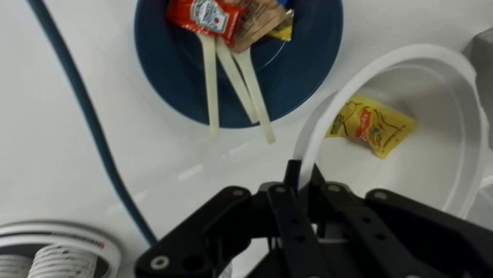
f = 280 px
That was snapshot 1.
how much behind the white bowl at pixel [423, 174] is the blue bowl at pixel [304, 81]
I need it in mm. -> 85
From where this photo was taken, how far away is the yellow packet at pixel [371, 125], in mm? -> 205
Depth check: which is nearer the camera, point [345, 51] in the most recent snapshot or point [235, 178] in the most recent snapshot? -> point [345, 51] in the most recent snapshot
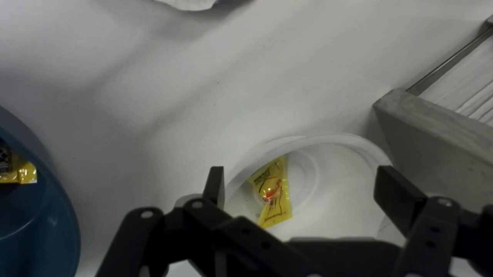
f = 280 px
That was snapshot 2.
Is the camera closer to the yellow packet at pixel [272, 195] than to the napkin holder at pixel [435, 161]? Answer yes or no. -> No.
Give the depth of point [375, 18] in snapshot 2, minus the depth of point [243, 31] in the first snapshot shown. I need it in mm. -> -51
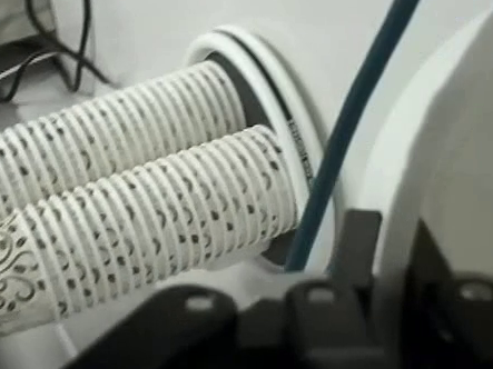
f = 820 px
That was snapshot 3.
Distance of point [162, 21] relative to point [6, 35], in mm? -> 699
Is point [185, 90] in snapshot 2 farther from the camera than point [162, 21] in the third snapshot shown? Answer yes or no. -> No.
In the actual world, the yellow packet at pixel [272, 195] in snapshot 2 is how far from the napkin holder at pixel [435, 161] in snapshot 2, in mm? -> 129
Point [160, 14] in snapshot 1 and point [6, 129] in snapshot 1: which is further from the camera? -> point [6, 129] in snapshot 1
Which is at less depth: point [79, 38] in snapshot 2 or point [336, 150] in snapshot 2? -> point [79, 38] in snapshot 2
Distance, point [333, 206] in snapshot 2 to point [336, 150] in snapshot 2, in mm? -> 66
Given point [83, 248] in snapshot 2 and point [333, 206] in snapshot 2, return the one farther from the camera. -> point [333, 206] in snapshot 2
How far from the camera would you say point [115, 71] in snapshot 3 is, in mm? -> 1157
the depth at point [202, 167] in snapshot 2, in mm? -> 227
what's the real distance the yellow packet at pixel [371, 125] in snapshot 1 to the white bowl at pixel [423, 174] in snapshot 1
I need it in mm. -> 52
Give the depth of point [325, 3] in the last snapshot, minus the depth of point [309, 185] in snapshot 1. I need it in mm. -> 425
